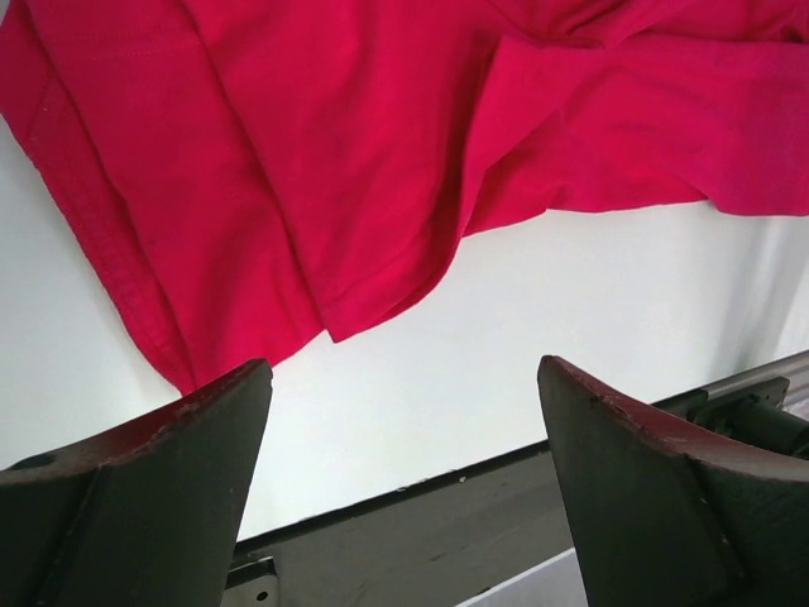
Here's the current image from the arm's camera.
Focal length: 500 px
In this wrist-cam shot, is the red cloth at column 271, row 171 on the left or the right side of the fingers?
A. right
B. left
B. left
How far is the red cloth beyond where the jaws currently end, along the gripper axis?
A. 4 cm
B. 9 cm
B. 9 cm
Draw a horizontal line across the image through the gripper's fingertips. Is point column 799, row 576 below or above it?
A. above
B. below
B. below
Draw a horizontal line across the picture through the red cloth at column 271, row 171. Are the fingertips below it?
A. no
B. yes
B. yes
